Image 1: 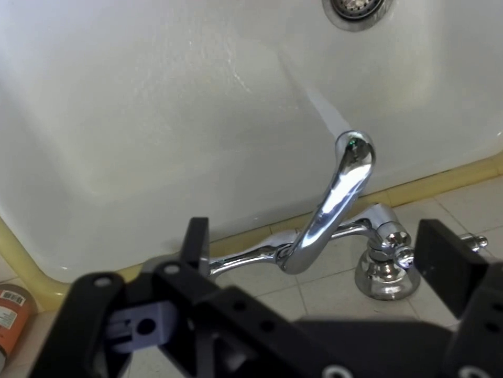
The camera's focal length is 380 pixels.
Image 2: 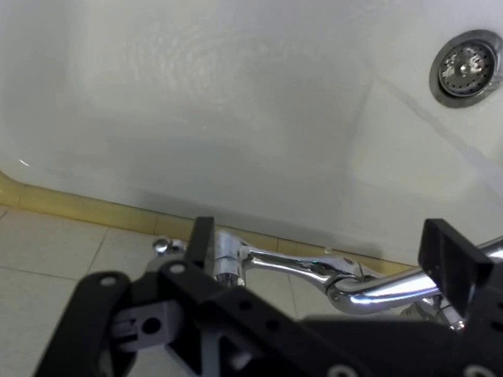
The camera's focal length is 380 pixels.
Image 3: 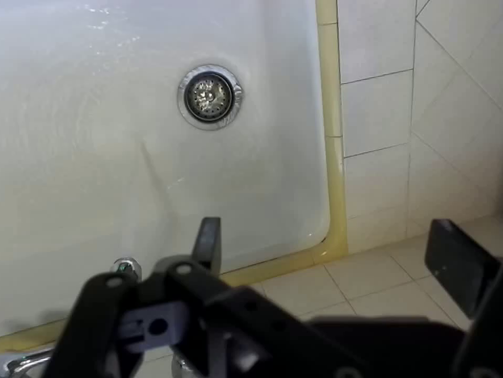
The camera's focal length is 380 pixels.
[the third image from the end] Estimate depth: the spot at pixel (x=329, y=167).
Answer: 60.6 cm.
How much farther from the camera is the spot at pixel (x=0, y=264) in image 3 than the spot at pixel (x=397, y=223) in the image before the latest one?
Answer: 9.6 cm.
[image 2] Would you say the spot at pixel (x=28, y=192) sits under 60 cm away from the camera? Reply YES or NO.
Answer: YES.
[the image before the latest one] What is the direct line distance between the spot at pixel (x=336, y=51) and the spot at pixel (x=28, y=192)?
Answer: 43.1 cm.
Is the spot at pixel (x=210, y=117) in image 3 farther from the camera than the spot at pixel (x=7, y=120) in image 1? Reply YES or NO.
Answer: YES.
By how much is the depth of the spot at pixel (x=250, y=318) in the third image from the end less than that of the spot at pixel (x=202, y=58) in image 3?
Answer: 55.1 cm.
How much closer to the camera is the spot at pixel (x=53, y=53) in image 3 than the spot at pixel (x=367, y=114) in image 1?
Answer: 8.8 cm.
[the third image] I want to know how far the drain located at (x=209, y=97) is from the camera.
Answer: 66.8 cm.
